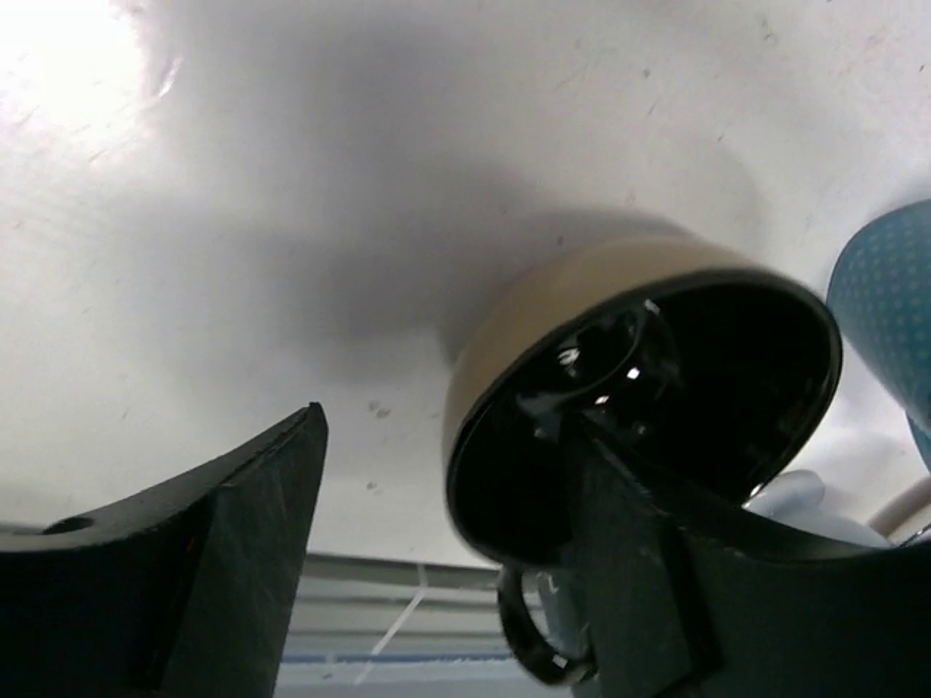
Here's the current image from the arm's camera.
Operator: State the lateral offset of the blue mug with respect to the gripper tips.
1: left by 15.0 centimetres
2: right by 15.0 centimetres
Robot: 2
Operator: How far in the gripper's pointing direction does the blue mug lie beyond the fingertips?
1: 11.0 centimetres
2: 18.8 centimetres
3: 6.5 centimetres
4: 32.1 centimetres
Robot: 3
